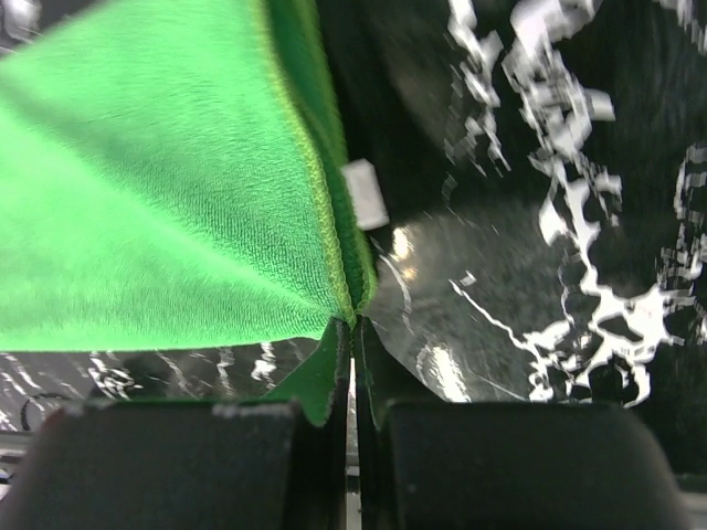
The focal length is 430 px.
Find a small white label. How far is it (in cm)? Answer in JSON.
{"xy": [359, 173], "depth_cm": 17.4}
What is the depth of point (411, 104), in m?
0.15
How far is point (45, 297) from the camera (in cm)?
22.4
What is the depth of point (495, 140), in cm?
15.0
